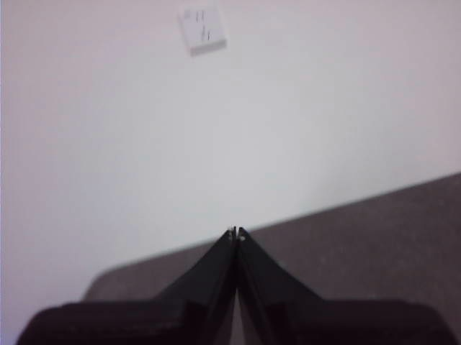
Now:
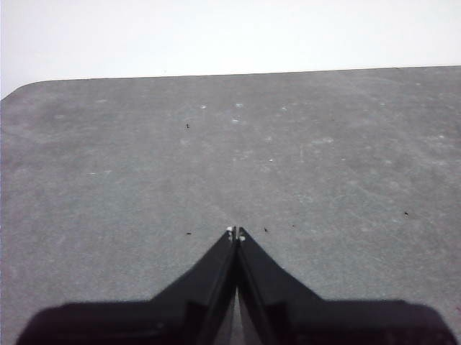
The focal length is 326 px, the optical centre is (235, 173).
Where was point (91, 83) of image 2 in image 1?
[151, 263]
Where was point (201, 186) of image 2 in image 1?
out of view
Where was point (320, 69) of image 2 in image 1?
[344, 203]
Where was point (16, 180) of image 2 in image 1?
out of view
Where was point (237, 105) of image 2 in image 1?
hidden
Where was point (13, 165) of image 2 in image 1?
out of view
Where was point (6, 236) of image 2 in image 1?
out of view
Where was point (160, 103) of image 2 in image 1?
hidden
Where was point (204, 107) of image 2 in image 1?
hidden
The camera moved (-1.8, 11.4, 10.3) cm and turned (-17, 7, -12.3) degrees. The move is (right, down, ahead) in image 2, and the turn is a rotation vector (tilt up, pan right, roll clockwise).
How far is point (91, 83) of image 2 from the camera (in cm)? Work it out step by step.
Same point in image 1: (151, 263)
Lens distortion: small
Without the rotation = (151, 263) rotated by (17, -7, 12.3) degrees = (103, 142)
Parallax in y = 142 - 83 = 59 px
Pixels from centre = 142 - 173 = -31 px
Depth = (focal length * move down - pixels from centre * move ahead) / parallax = (326 * 11.4 - (-31) * 10.3) / 59 = (3716.4 - (-319.3)) / 59 = 4035.7 / 59 = 68.4 cm
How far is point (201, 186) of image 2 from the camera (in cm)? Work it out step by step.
Same point in image 1: out of view, so can't triangulate
Depth by eye ≈ 37.2 cm
